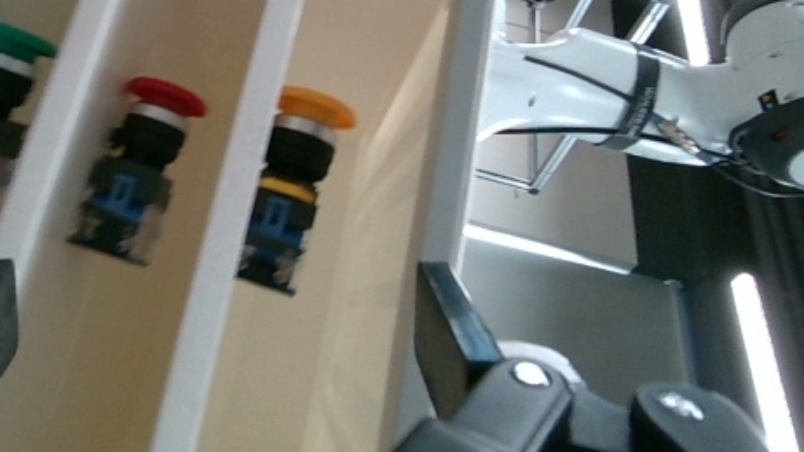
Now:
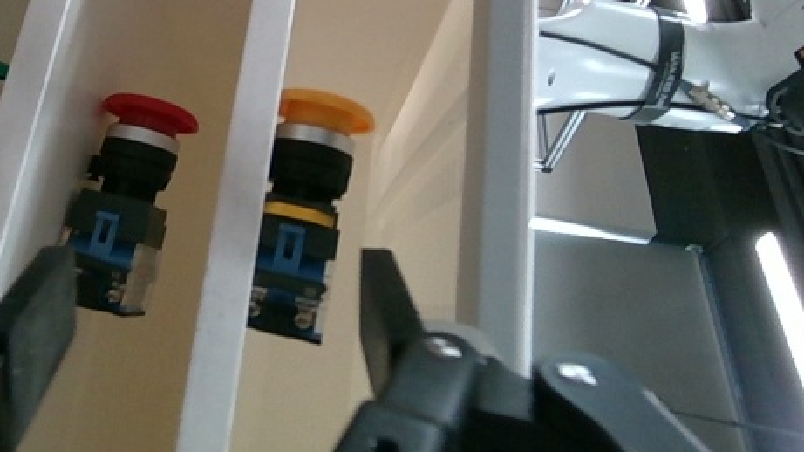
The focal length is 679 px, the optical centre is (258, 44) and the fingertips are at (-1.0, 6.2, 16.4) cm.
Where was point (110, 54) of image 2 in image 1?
[139, 43]
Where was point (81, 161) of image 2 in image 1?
[105, 131]
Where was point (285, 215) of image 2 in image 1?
[274, 189]
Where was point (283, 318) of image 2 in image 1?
[265, 273]
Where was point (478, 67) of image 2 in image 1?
[442, 87]
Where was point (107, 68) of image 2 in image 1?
[135, 55]
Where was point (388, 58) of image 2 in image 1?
[375, 67]
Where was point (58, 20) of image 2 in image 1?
[100, 13]
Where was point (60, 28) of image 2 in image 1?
[101, 20]
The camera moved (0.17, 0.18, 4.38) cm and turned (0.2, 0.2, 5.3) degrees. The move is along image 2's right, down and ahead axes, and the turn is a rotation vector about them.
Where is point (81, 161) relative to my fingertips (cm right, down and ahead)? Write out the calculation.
Match in image 1: (105, 131)
Lens distortion: small
Corrected for the turn = (105, 131) rotated by (-0.2, -0.2, -5.3) degrees = (111, 147)
Shift in x = 111 - 81 = 30 px
Pixels from centre = 111 - 258 = -147 px
Depth = (focal length · move right - pixels from centre · move ahead) / shift = (679 · 0.17 - (-147) · 4.38) / 30 = (115.43 - (-643.86)) / 30 = 759.29 / 30 = 25.3 cm
Right of the camera = (x - centre x) · depth / focal length = (81 - 258) · 25.3 / 679 = -6.6 cm
Down from the camera = (y - centre y) · depth / focal length = (161 - 44) · 25.3 / 679 = 4.4 cm
Offset = (right, down, depth) - fingertips = (-6.6, 4.4, 25.3) - (-1.0, 6.2, 16.4) = (-5.6, -1.8, 8.9) cm
Would closing now pinch that exact spot? no
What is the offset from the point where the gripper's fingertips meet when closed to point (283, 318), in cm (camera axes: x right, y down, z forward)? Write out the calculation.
Match in image 1: (265, 273)
Lens distortion: small
Corrected for the turn = (265, 273) rotated by (-0.2, -0.2, -5.3) degrees = (284, 274)
Shift in y = 274 - 318 = -44 px
Pixels from centre = 274 - 44 = 230 px
Depth = (focal length · move down - pixels from centre · move ahead) / shift = (679 · 0.18 - 230 · 4.38) / (-44) = (122.22 - 1007.4) / (-44) = -885.18 / (-44) = 20.1 cm
Right of the camera = (x - centre x) · depth / focal length = (283 - 258) · 20.1 / 679 = 0.7 cm
Down from the camera = (y - centre y) · depth / focal length = (318 - 44) · 20.1 / 679 = 8.1 cm
Offset = (right, down, depth) - fingertips = (0.7, 8.1, 20.1) - (-1.0, 6.2, 16.4) = (1.7, 1.9, 3.7) cm
Would closing now pinch that exact spot? no
